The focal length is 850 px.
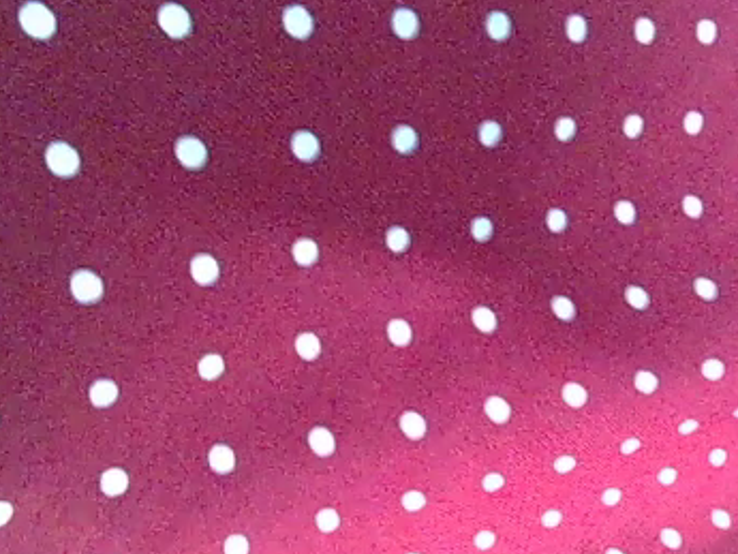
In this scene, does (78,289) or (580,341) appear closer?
(78,289)

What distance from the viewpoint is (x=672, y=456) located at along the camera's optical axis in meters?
0.12

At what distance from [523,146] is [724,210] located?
33mm

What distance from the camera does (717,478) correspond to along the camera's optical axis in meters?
0.13

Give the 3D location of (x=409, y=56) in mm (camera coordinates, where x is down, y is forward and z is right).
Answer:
(-25, 98, 5)

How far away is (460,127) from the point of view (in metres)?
0.10

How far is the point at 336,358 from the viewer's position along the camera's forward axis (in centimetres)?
10.3

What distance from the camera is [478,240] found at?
10.7cm

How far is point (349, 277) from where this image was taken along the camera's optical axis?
102mm

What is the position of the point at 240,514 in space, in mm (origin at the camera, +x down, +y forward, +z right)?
(29, 102, -16)

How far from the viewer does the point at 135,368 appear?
95 millimetres

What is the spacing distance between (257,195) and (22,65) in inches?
1.03

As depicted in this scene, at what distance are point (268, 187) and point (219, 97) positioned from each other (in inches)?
0.43

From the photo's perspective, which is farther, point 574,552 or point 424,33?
point 574,552

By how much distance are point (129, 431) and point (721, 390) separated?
8.2 centimetres

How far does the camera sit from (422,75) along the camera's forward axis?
9.9 centimetres

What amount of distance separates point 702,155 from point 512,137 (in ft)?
0.10

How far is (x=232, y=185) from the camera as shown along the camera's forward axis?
0.10m

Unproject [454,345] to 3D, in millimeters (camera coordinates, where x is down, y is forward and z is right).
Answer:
(9, 108, 11)

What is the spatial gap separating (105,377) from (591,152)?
66mm
